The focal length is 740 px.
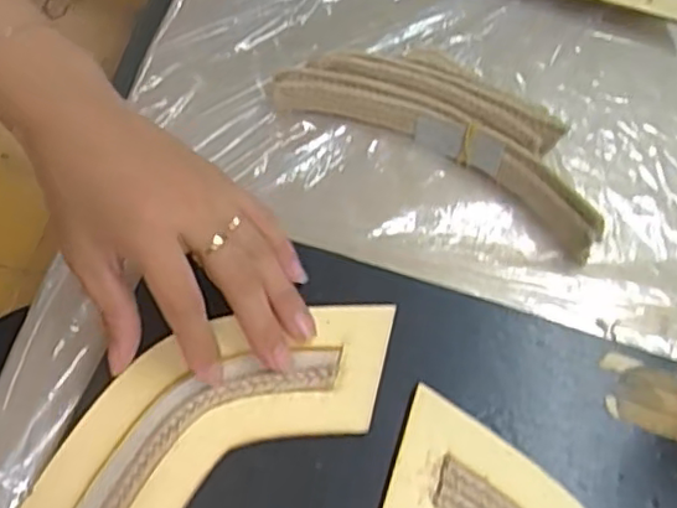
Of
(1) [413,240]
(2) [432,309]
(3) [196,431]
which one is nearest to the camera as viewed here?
(3) [196,431]

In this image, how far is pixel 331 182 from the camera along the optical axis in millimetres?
422

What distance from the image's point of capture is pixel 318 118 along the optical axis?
44.7 centimetres

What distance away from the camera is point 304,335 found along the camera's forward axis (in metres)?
0.347

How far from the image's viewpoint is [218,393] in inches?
13.23

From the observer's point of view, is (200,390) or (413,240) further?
(413,240)

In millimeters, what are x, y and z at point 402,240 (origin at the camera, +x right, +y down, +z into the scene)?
(34, -7, 402)

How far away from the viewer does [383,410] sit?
1.107 feet

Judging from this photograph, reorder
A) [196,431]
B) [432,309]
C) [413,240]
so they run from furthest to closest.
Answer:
[413,240] > [432,309] > [196,431]

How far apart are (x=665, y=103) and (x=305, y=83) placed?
0.223m

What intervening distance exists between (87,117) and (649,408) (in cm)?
28.9

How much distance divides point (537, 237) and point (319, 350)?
14.8cm

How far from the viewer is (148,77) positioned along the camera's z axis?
456mm

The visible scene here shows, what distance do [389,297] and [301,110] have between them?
0.472 ft

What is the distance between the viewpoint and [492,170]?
0.425 meters

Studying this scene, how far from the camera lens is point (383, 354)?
13.69 inches

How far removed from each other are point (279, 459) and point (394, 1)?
314 millimetres

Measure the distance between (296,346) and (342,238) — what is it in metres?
0.075

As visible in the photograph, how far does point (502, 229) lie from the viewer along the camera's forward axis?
41.1 cm

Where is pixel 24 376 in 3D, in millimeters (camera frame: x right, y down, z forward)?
(-158, 61, 369)

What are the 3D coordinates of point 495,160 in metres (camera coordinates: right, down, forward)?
(0.088, -0.053, 0.421)

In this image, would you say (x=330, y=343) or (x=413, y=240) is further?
(x=413, y=240)
